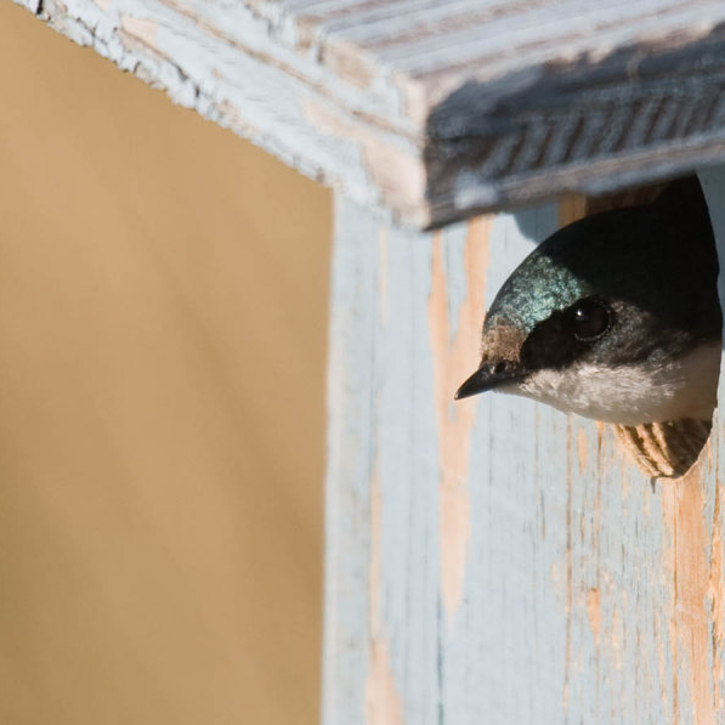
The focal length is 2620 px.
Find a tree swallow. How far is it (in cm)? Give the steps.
Location: (618, 327)
Endpoints: (592, 417), (669, 183)
Size in the image = sqrt((669 - 592)^2 + (417 - 183)^2) = 246 px
Real size: about 3.0 cm
Distance = focal length * real size / size in the image = 2620 * 3.0 / 246 = 32.0 cm
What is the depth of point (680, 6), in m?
0.206
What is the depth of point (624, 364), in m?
0.321
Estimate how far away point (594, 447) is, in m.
0.317
